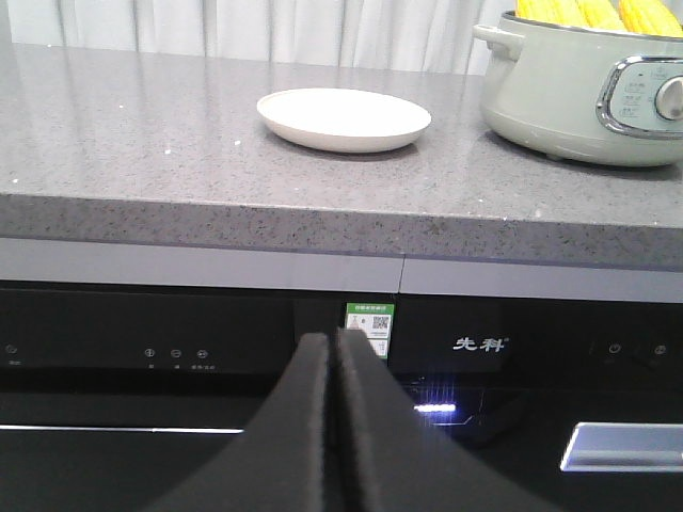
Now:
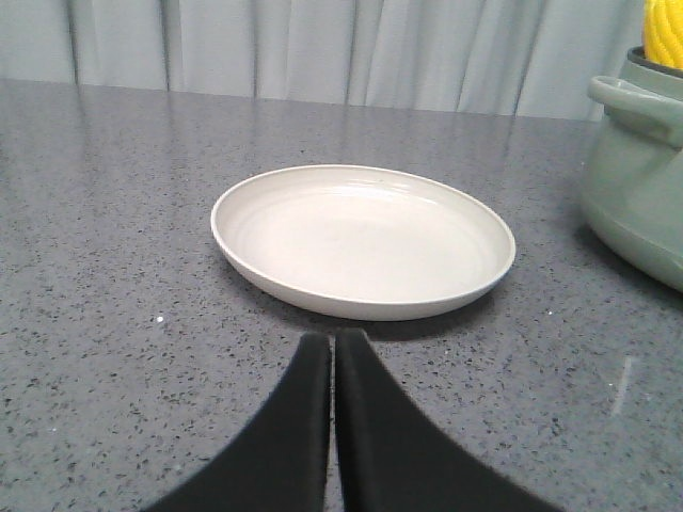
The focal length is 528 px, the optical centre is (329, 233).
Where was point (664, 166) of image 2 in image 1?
[510, 72]
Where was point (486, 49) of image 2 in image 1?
[441, 25]
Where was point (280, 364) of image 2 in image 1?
[300, 166]
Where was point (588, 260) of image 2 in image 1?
[480, 139]
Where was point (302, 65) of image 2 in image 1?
[305, 38]
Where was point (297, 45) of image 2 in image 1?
[301, 23]
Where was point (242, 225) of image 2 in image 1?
[273, 116]
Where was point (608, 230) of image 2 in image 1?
[489, 117]
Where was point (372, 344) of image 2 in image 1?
[347, 161]
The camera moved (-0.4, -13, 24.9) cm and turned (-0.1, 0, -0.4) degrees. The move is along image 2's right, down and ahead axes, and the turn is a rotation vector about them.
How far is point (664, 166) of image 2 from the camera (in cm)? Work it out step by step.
In image 1: (510, 72)
Lens distortion: small
Corrected for the turn = (510, 72) rotated by (0.1, 0, 0.4) degrees = (511, 72)
Shift in x = 511 − 664 = -153 px
Pixels from centre = 511 − 329 = 182 px
Depth = (focal length × move right − pixels from centre × move ahead) / shift = (528 × (-0.4) − 182 × 24.9) / (-153) = (-211.2 − 4531.8) / (-153) = -4743 / (-153) = 31.0 cm
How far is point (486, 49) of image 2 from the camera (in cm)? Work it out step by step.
In image 1: (441, 25)
Lens distortion: small
Corrected for the turn = (441, 25) rotated by (0.1, 0, 0.4) degrees = (443, 25)
Shift in x = 443 − 486 = -43 px
Pixels from centre = 443 − 329 = 114 px
Depth = (focal length × move right − pixels from centre × move ahead) / shift = (528 × (-0.4) − 114 × 24.9) / (-43) = (-211.2 − 2838.6) / (-43) = -3049.8 / (-43) = 70.9 cm
